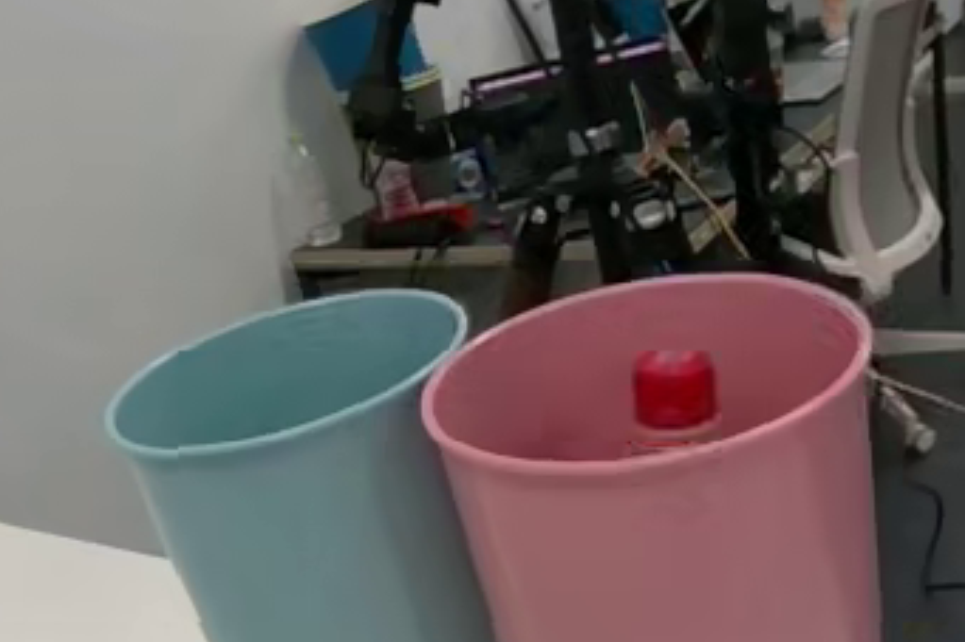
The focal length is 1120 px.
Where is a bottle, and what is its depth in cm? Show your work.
Position in the image: (666, 400)
Endpoints: (635, 403), (714, 403)
Size in the image = 714 - 635 = 79 px
Real size: about 2.9 cm
Distance from the camera = focal length * real size / size in the image = 1120 * 2.9 / 79 = 41.1 cm
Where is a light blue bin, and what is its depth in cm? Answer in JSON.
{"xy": [304, 502], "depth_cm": 43.2}
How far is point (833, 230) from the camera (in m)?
2.187
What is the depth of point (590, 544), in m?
0.359
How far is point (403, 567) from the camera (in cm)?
45.9
